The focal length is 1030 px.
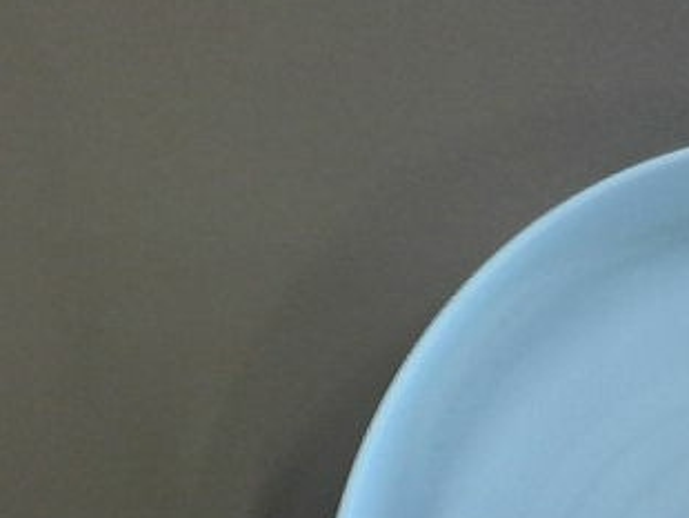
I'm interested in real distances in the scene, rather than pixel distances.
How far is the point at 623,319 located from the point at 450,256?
0.034 metres

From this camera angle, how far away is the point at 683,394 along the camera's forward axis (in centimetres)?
19.7

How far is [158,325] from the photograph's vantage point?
6.90 inches

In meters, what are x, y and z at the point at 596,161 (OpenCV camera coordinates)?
(0.047, -0.018, 0.199)

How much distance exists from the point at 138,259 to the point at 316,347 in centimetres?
3.5

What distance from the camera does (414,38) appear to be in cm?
19.3

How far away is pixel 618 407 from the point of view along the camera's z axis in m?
0.193

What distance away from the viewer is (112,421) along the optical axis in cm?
17.2

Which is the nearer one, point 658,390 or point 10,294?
point 10,294

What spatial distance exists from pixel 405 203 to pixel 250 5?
46 mm

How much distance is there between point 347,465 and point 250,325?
0.096ft

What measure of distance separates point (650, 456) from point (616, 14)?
0.083 metres

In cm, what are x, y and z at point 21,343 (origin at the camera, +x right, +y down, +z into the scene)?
(-5.4, 1.4, 16.9)

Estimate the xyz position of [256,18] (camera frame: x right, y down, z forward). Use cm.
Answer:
(-1.6, -4.4, 18.6)

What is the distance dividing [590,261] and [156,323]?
0.078 m

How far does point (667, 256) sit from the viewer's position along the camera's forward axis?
19.6 centimetres

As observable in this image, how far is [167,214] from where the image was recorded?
0.178 meters

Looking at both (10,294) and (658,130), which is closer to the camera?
(10,294)

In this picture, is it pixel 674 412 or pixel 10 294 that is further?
pixel 674 412

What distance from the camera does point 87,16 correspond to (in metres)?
0.179

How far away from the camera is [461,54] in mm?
195
